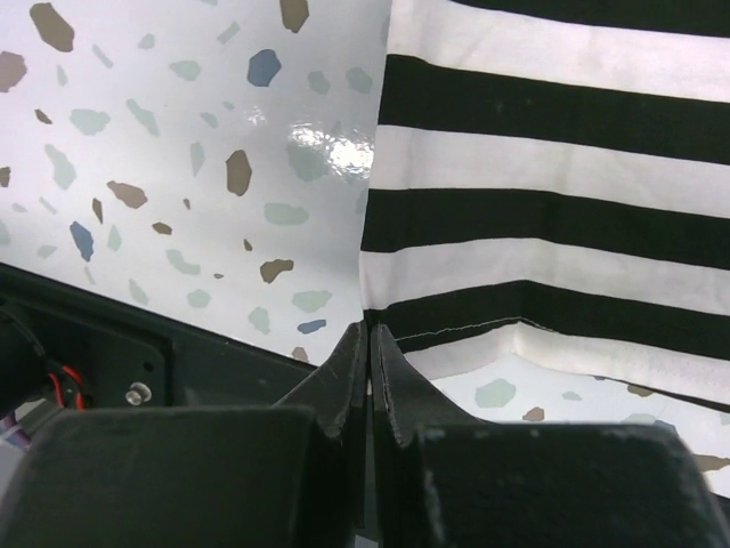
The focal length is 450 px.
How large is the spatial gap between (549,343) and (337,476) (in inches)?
6.64

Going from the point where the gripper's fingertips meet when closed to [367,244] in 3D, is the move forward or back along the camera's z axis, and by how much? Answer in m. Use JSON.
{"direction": "forward", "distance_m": 0.041}

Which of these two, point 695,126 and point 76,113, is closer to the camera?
point 695,126

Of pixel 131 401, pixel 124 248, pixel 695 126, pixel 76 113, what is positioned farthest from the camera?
pixel 131 401

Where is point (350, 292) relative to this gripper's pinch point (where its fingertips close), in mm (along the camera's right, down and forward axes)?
(-10, -12, 63)

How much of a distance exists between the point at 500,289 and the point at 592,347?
4.9 cm

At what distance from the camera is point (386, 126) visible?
17.4cm

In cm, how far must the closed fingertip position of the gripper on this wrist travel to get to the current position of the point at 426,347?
5.9

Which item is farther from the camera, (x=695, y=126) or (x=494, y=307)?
(x=494, y=307)

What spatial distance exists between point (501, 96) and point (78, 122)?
0.620 ft

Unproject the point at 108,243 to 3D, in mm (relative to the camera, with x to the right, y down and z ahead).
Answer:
(-138, -19, 231)

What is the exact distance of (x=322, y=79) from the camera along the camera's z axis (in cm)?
17.5

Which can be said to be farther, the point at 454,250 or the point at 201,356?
the point at 201,356

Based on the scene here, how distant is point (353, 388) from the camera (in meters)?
0.090

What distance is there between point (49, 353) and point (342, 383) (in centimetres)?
24.4

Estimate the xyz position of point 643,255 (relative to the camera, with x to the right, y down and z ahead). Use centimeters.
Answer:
(10.7, -1.0, 17.6)

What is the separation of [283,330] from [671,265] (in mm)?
176

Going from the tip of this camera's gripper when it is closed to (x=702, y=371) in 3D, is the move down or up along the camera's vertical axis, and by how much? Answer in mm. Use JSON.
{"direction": "down", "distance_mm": 21}

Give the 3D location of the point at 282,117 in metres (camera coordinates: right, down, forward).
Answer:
(-0.038, -0.068, 0.185)

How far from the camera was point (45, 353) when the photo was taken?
253 millimetres

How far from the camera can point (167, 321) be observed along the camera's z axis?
0.804ft

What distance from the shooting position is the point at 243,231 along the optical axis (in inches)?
8.31

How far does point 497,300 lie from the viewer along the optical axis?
0.641ft

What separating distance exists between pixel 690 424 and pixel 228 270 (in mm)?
229

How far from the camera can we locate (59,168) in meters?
0.218

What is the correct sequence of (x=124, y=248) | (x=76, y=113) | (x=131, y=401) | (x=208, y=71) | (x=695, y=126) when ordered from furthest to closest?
(x=131, y=401), (x=124, y=248), (x=76, y=113), (x=208, y=71), (x=695, y=126)

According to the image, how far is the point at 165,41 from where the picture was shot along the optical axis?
0.182 metres
